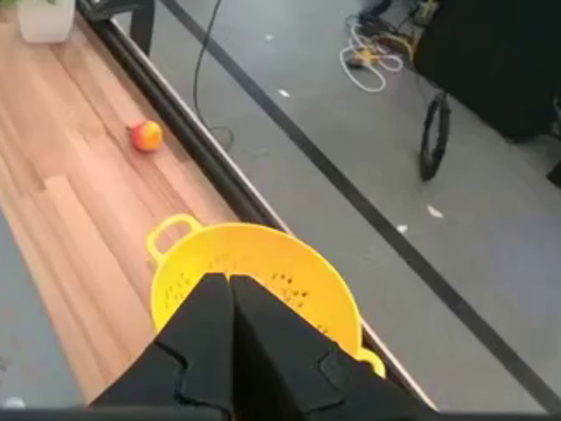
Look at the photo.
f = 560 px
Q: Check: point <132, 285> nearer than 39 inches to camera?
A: Yes
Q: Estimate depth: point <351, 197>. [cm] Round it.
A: About 195 centimetres
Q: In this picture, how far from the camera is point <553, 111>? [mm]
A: About 2364 millimetres
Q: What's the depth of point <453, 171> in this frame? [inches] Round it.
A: About 87 inches
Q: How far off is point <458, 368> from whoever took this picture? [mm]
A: About 1607 millimetres
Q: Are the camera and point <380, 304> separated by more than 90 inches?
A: No
